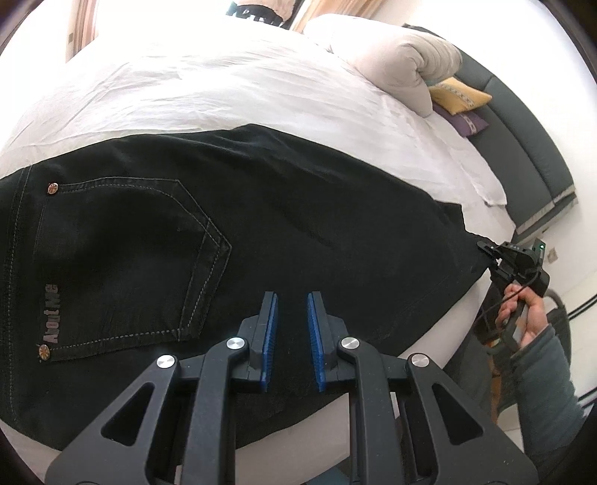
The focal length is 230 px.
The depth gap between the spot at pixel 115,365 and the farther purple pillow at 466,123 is 1037mm.
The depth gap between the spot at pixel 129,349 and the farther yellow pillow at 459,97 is 957mm.
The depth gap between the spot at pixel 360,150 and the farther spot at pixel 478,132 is 769mm.
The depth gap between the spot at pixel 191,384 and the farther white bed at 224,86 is 256mm.
